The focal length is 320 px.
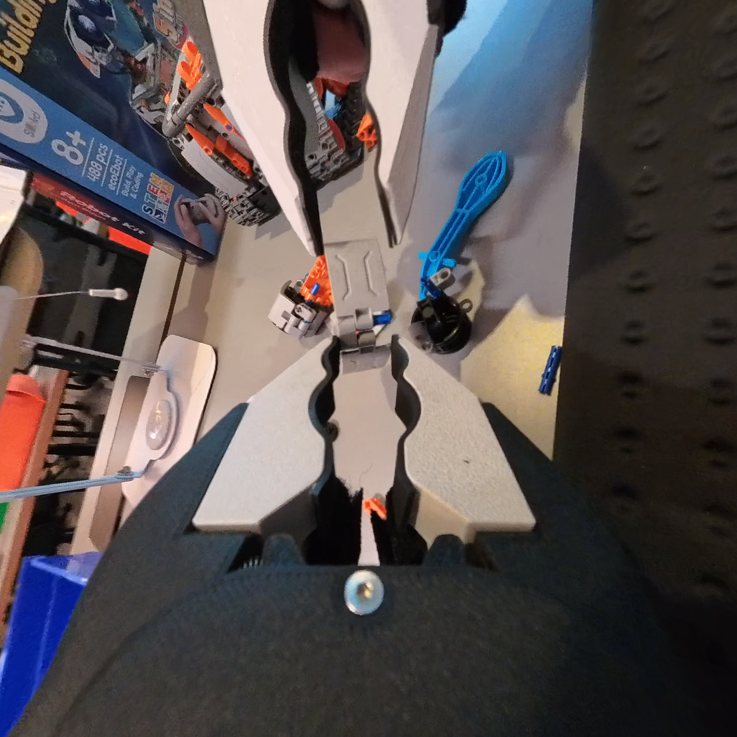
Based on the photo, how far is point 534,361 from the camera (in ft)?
0.54

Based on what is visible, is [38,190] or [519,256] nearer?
[519,256]

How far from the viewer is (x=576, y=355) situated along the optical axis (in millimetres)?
140

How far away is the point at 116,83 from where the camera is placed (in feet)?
1.06

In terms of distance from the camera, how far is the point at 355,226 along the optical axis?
0.885 feet

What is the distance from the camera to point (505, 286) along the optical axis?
0.599 ft

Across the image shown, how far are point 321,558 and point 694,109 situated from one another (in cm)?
29.3

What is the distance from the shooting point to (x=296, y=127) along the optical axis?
0.12m

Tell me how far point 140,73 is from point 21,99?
0.12 meters

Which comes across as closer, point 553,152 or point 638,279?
point 638,279

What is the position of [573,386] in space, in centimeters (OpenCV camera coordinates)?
(9.0, 0.8, 13.9)

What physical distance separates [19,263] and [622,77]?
43.9cm

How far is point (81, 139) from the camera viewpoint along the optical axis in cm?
30.3

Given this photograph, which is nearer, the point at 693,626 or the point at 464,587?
the point at 464,587

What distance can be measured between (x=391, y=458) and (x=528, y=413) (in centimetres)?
8.6

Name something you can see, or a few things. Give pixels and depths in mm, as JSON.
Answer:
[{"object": "small grey-and-orange brick assembly", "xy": [302, 306], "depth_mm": 241}, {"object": "pale grey tabletop", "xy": [250, 280], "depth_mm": 353}]

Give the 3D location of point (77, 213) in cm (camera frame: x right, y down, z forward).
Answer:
(-132.2, -70.2, 144.9)

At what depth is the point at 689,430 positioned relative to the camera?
11.2cm
